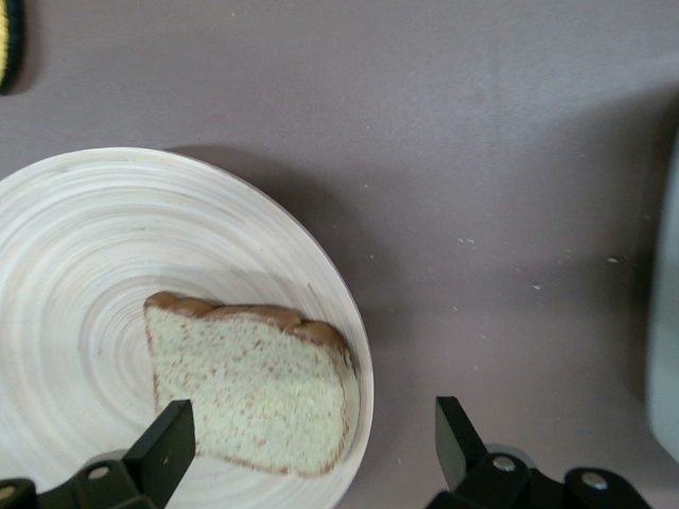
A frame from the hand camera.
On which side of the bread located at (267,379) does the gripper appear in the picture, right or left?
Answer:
Right
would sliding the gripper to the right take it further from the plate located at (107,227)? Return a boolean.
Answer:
True
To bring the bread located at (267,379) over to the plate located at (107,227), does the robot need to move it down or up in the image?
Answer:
Up
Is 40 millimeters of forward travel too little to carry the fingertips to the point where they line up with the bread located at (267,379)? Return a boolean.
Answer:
True
